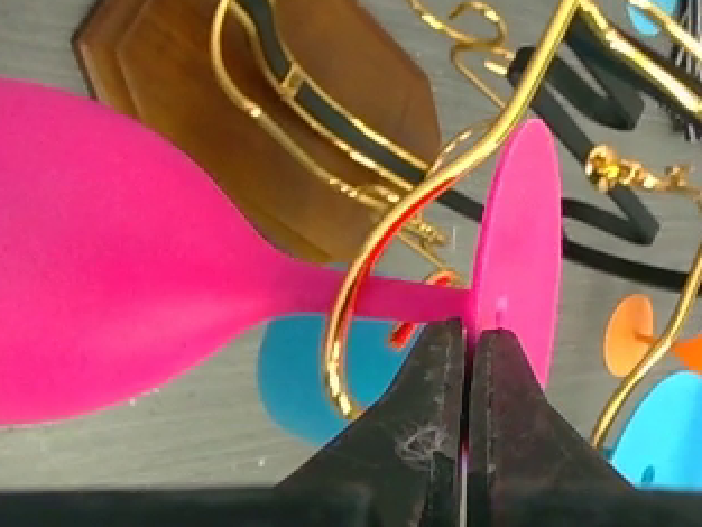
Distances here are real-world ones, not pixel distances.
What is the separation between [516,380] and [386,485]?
3.7 cm

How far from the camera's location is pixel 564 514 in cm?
3.5

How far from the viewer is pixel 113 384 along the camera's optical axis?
0.604 feet

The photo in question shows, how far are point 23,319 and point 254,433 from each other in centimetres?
35.5

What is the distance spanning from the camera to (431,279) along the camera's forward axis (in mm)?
574

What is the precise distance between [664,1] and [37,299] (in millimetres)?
633

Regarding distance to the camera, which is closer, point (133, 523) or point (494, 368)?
point (133, 523)

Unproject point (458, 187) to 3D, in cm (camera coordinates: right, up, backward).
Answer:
(7.2, 5.1, -58.3)

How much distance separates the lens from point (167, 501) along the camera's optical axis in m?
0.036

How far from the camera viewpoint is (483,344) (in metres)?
0.132

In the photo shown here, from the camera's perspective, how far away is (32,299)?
0.570ft

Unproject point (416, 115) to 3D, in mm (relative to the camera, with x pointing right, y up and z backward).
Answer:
(39, 88, -522)

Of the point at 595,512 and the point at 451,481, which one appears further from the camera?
the point at 451,481

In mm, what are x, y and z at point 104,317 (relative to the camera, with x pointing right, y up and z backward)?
(-46, -10, -176)

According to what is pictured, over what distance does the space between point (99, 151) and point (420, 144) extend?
0.359m

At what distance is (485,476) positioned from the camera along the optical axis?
84 millimetres

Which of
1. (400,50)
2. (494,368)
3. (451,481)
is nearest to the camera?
(451,481)

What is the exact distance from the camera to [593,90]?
0.285 meters

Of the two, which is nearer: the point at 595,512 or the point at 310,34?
the point at 595,512

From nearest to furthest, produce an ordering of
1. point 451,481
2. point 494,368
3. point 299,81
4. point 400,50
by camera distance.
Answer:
point 451,481
point 494,368
point 299,81
point 400,50

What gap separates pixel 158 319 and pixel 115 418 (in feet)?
0.990

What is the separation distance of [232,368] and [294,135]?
134mm

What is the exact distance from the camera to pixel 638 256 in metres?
0.742
